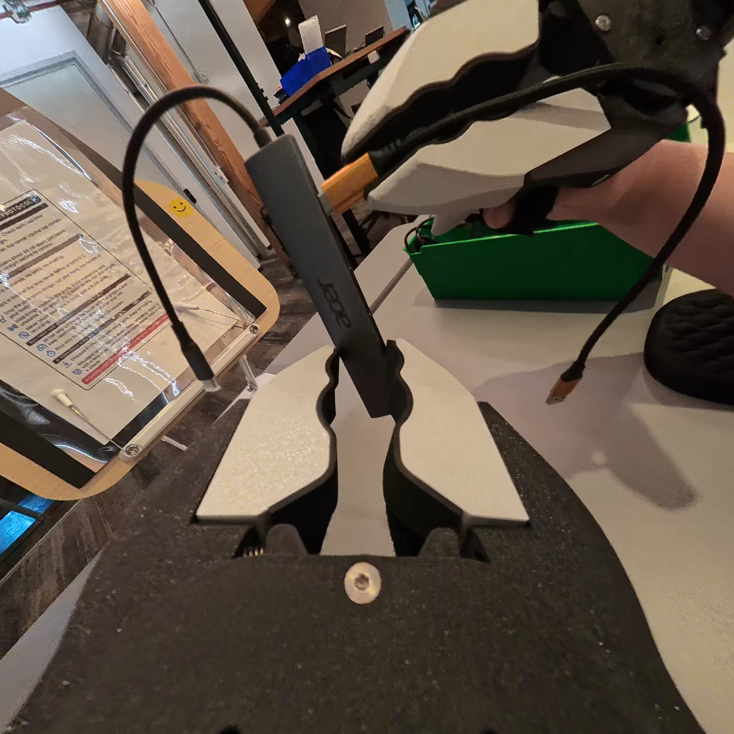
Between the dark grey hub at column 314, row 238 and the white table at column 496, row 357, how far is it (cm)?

31.9

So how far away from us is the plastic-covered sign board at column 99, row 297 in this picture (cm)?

34.2

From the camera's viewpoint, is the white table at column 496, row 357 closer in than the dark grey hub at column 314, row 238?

No

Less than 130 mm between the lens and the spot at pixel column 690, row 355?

No

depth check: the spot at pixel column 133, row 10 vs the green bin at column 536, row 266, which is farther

spot at pixel column 133, row 10

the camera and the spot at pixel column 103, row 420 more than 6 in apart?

Yes

